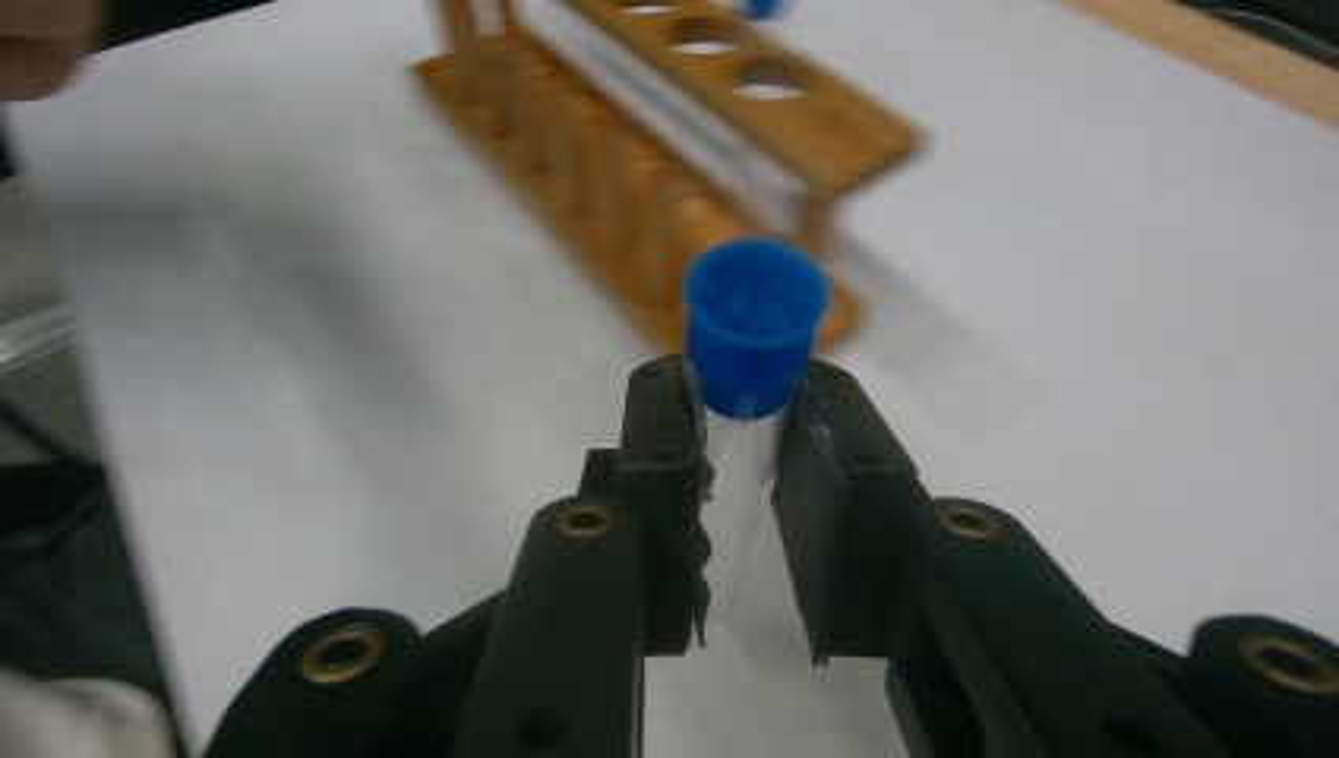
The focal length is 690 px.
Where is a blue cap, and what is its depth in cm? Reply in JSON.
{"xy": [756, 288], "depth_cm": 6.7}
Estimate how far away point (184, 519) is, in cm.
21.3
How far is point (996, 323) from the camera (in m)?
0.255
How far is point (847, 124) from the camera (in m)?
0.185
